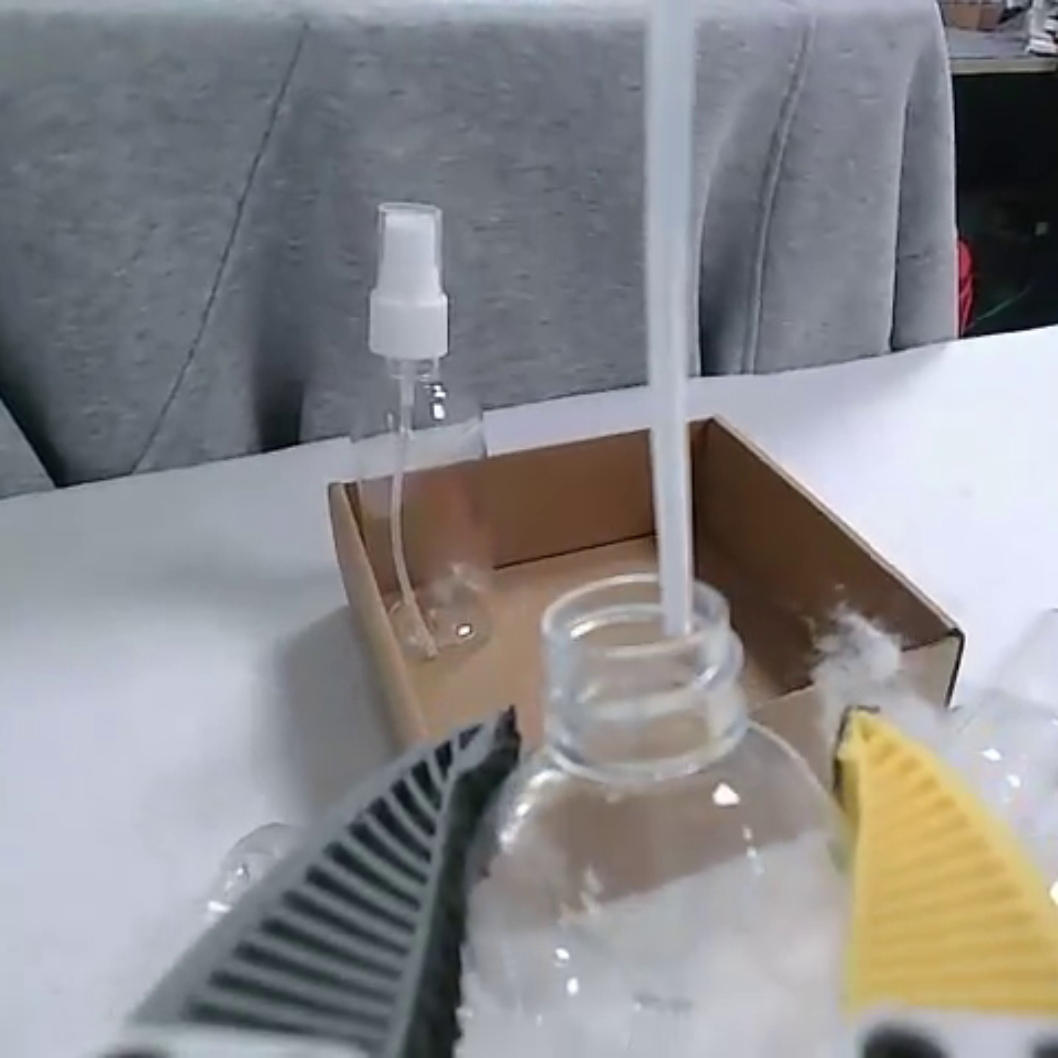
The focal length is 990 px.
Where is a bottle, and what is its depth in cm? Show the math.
Location: (660, 893)
Edges: (491, 811), (845, 832)
Apparent size = sqrt((845 - 491)^2 + (832 - 811)^2) = 355 px
Physical size: about 3.7 cm
Distance = focal length * physical size / apparent size = 990 * 3.7 / 355 = 10.3 cm
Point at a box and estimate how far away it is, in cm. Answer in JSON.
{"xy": [567, 508], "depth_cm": 39.0}
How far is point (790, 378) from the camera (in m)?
0.55
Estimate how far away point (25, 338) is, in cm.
39.5
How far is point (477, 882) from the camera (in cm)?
10.1
